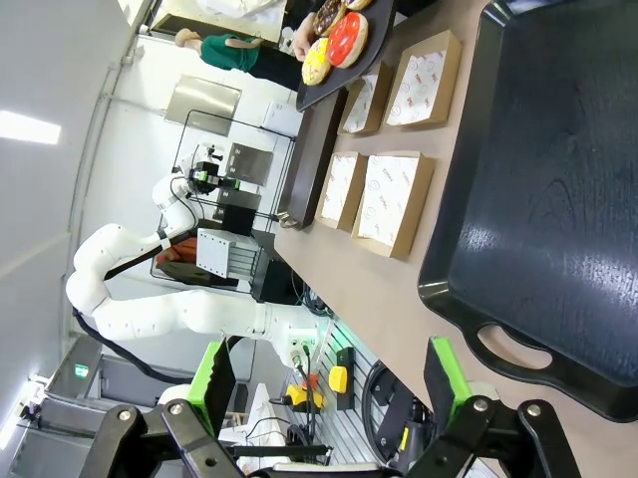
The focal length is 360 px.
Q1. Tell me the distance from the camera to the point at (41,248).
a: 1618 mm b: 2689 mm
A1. b: 2689 mm

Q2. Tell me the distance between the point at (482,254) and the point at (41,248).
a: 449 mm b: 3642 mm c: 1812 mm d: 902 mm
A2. b: 3642 mm

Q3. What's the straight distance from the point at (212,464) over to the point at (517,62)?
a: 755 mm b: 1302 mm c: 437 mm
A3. c: 437 mm

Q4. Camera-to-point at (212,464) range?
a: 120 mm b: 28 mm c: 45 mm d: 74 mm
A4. d: 74 mm

